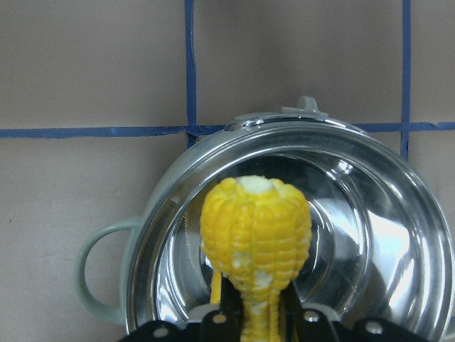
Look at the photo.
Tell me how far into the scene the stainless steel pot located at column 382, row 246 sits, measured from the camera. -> 28.4 centimeters
